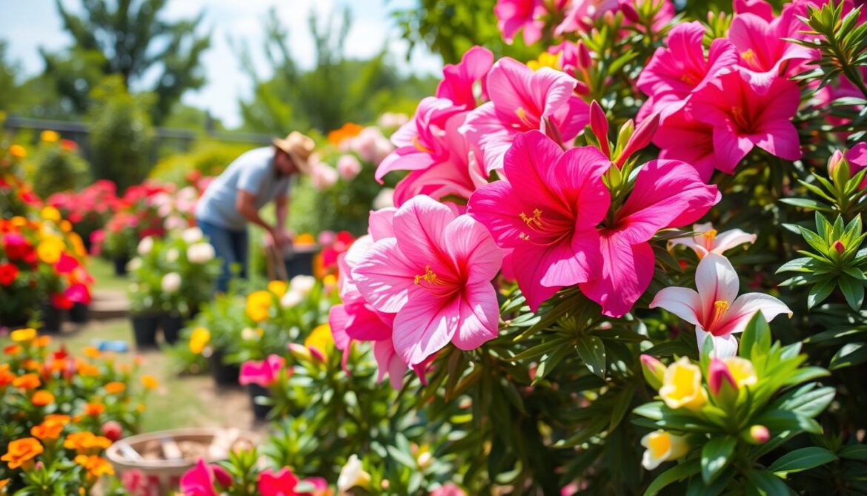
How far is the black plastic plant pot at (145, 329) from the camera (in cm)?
534.0
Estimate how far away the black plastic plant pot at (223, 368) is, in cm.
442.6
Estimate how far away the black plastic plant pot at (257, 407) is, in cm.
391.4
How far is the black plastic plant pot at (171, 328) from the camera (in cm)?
543.0
